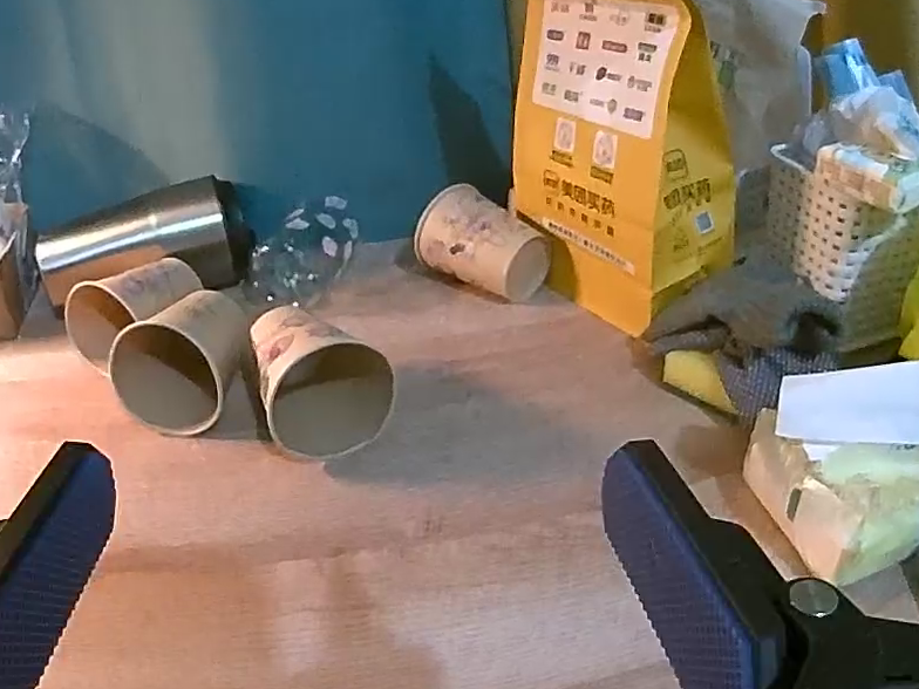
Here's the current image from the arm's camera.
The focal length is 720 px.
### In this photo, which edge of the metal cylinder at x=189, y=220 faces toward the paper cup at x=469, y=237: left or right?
right

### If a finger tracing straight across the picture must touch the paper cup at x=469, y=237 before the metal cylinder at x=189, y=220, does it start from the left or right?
right

